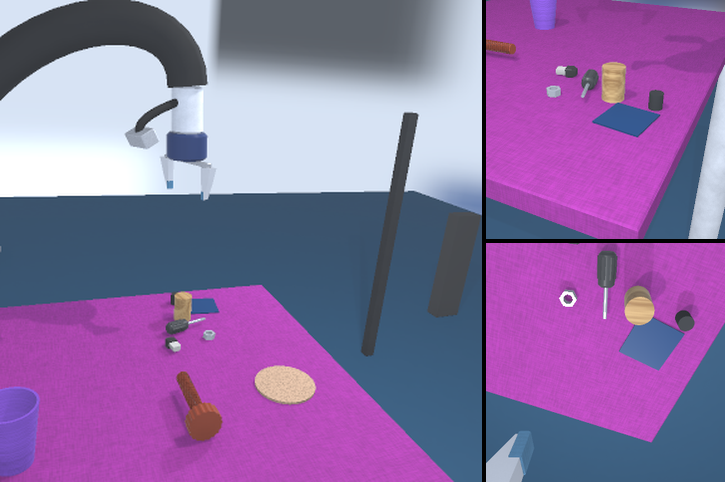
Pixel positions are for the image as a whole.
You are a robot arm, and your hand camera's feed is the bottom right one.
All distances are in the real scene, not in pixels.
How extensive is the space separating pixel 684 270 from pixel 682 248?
2.7 centimetres

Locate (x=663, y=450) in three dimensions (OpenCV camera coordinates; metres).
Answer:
(0.360, 0.540, 1.718)

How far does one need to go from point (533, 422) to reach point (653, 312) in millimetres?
1496

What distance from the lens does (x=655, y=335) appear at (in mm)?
378

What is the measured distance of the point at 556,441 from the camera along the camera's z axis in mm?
1728

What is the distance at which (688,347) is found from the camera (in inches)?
15.23

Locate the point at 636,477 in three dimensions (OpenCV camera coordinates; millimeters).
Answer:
(209, 766, 1856)

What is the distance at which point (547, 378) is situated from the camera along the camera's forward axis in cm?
42.5

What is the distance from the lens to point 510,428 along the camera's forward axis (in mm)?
1696

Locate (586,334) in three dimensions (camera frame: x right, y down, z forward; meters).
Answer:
(-0.027, -0.040, 0.385)

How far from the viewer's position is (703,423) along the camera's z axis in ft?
5.25

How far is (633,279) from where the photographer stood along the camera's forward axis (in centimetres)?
34.4

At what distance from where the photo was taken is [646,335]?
0.38 metres

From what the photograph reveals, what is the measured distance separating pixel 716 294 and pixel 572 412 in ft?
0.92

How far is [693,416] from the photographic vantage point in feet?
5.17
